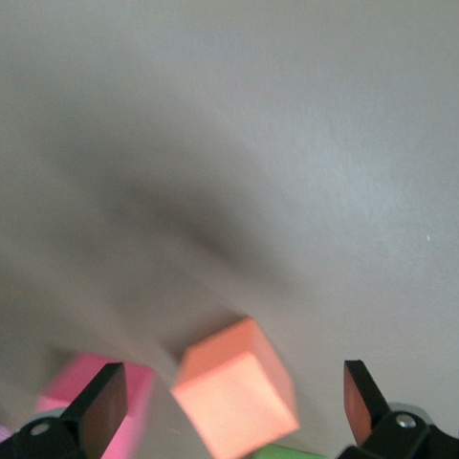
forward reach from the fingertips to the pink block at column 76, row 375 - 9.8 centimeters.
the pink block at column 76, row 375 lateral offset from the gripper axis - 12.2 centimeters to the left.
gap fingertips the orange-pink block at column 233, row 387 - 7.6 centimeters.
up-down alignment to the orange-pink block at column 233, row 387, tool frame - 4.5 centimeters down.
